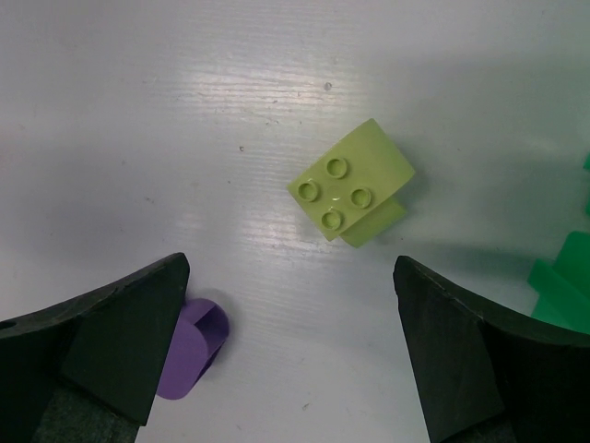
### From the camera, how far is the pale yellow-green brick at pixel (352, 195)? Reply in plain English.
Depth: 15.7 cm.

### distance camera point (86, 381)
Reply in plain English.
Looks like 8.3 cm.

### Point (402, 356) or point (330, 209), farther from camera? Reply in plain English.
It would be point (402, 356).

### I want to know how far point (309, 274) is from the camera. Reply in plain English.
Looks like 22.6 cm.

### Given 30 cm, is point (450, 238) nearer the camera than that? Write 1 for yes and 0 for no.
1

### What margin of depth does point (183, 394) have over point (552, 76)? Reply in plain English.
Roughly 5.6 cm.

